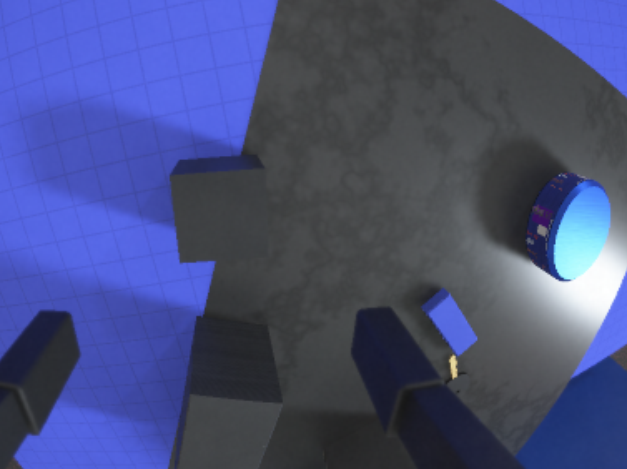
Please report the distance between the lens and pixel (29,466). Round it.
28 centimeters
Estimate the camera's range to the box at (225,414). Round it.
19 centimeters
Of the cube at (220,208) and the can at (567,225), which one is farther from the camera?
the can
